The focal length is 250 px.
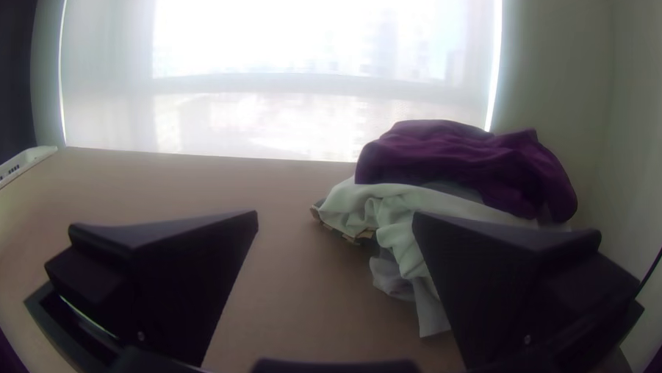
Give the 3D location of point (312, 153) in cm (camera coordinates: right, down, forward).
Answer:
(-5.8, -10.3, 78.7)

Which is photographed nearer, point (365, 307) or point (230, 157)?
point (365, 307)

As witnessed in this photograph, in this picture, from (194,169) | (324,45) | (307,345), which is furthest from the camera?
(324,45)

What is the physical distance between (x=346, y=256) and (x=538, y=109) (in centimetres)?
69.5

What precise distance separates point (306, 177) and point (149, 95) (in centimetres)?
71.7

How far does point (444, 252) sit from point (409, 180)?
16.4 cm

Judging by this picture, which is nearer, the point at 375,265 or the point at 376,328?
the point at 376,328

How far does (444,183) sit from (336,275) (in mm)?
148

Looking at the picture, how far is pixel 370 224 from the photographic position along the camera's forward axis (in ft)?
0.878

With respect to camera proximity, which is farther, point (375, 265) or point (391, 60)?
point (391, 60)

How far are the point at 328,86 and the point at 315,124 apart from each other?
0.403 feet

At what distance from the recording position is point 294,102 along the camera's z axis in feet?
2.365

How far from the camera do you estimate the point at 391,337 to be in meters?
0.193

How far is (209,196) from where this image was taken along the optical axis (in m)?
0.391

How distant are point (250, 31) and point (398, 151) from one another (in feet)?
2.120

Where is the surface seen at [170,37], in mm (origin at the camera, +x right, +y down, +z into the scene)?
(-553, -478, 610)

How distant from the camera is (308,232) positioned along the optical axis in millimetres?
332

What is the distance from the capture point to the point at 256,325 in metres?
0.198

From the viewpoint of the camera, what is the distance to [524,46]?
0.520 m

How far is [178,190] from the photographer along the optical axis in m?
0.396

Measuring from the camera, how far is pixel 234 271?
0.088m

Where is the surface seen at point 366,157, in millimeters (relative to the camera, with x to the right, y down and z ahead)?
(37, -30, 263)

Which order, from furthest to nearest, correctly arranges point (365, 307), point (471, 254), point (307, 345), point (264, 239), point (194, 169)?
point (194, 169)
point (264, 239)
point (365, 307)
point (307, 345)
point (471, 254)
